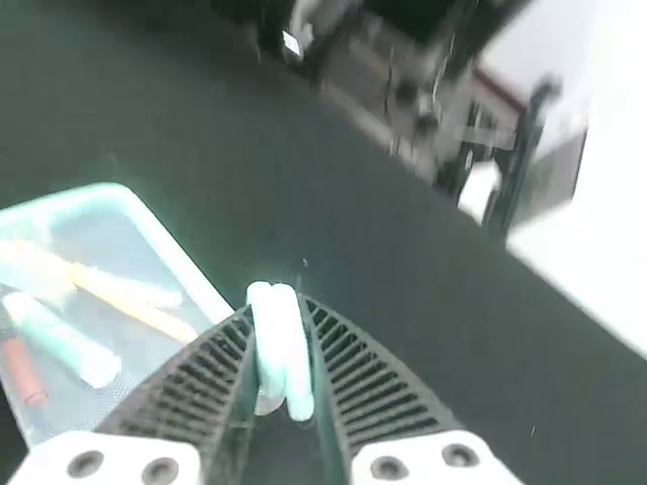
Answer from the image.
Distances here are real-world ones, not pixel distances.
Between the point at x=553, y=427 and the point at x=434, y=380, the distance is 0.130 meters.
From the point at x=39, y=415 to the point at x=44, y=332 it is 0.054 meters.
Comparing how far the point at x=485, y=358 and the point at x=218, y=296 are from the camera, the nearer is the point at x=218, y=296.
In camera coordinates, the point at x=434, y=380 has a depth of 0.403 meters.
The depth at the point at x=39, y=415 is 0.298 meters.
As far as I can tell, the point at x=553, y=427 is 0.427 meters from the camera.
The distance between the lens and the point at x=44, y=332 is 0.315 meters.
